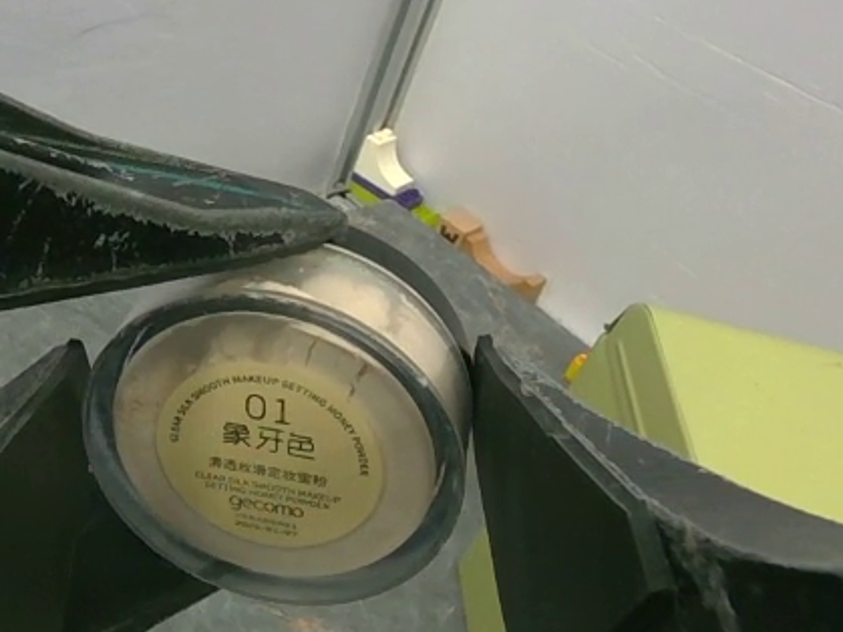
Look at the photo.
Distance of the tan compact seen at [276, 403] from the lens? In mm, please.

Around 129mm.

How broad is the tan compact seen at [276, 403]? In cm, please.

Around 6.1cm.

